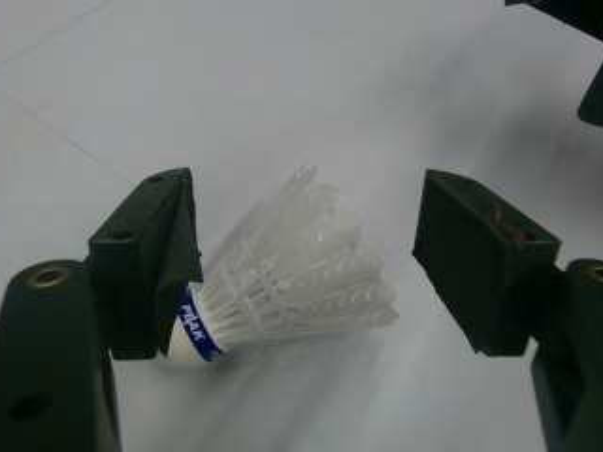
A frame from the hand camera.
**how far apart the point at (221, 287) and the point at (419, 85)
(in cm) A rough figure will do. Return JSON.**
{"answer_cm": 18}

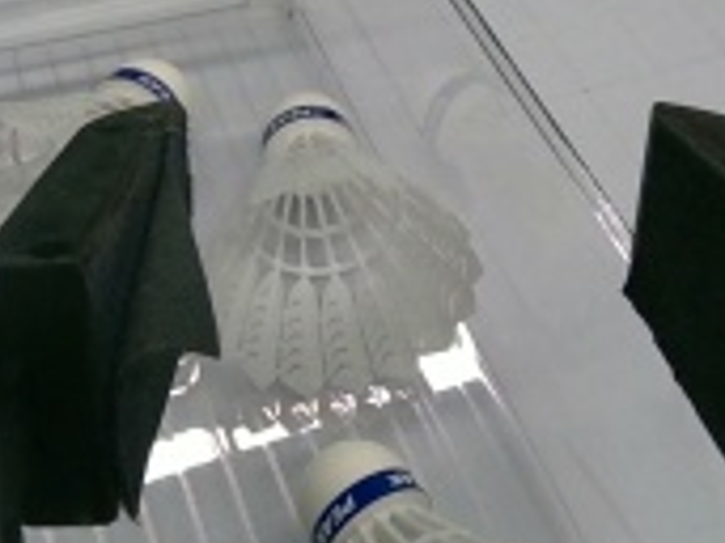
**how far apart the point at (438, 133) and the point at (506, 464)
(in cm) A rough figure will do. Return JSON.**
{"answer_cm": 9}

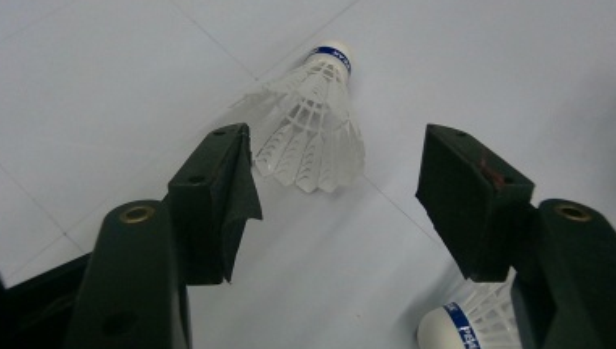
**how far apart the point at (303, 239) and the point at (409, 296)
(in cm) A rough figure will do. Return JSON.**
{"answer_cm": 6}

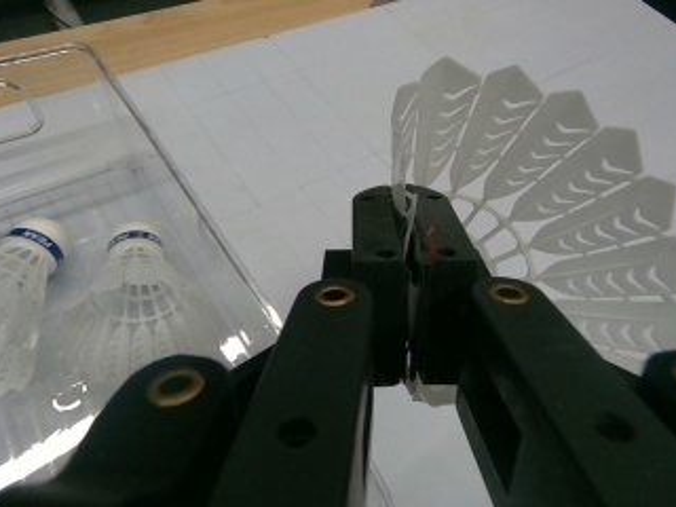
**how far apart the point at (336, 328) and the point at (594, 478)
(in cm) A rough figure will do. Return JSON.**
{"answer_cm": 4}

